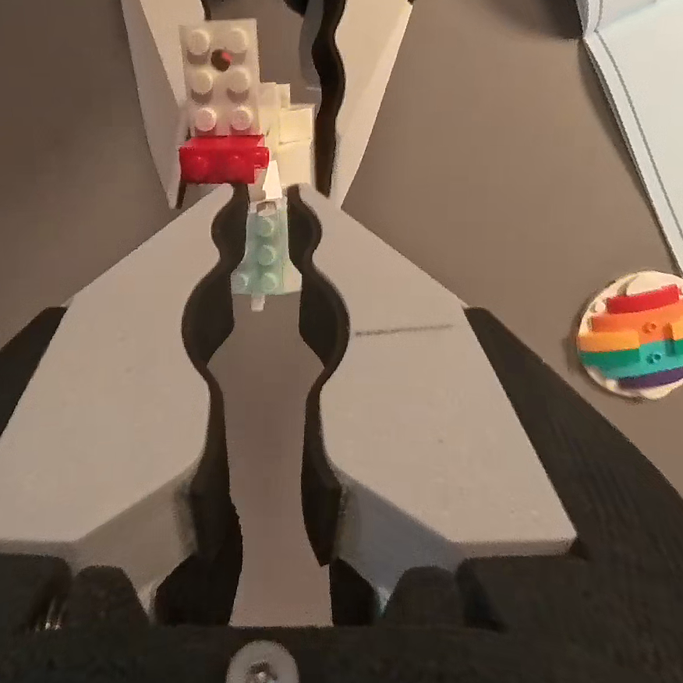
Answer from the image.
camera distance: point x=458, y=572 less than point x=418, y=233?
yep

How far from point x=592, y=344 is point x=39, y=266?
27.9 cm

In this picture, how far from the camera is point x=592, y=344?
32.5 cm

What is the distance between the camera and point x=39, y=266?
30.5 cm

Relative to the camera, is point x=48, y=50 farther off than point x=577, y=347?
nope

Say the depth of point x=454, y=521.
7.2 cm

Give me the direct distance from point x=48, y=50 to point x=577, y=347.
29.4 cm

